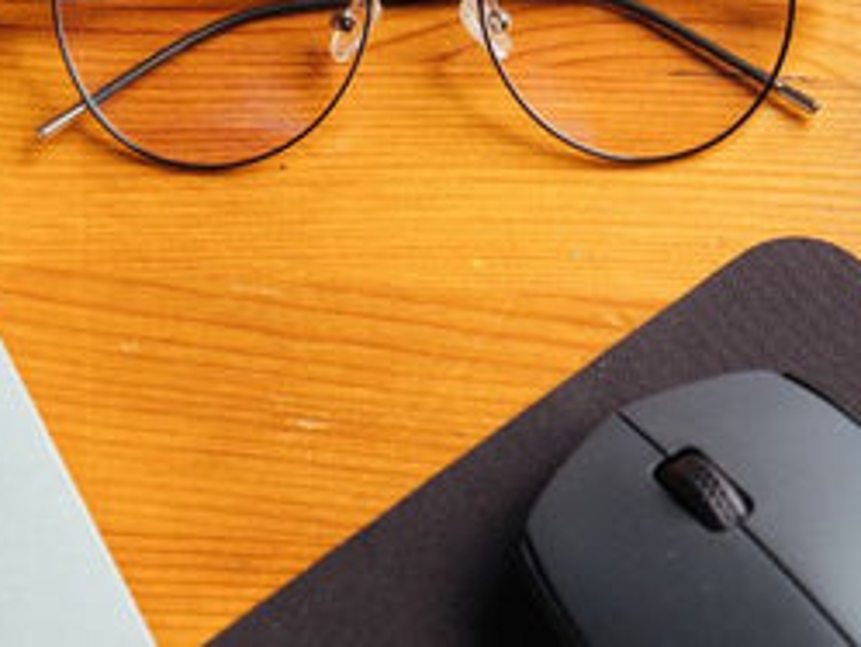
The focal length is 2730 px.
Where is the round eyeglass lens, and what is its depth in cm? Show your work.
Pixel: (212, 22)
Edges: (57, 22), (364, 19)
Apparent size = √((364 − 57)² + (22 − 19)²) = 307 px
True size ≈ 5.0 cm
Depth = focal length × true size ÷ apparent size = 2730 × 5.0 ÷ 307 = 44.5 cm
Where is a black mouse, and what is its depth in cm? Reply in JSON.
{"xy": [755, 531], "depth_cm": 37.9}
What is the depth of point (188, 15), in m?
0.445
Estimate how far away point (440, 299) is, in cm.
42.4
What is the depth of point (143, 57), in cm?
44.1
